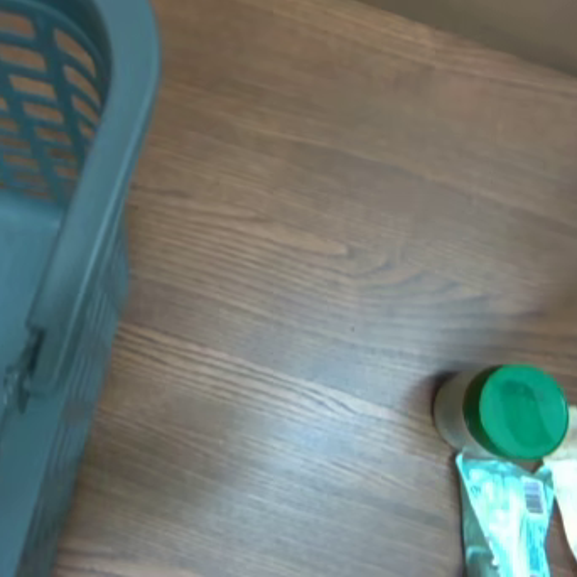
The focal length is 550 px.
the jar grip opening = 6.0 cm
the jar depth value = 37.5 cm
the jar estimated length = 9.7 cm
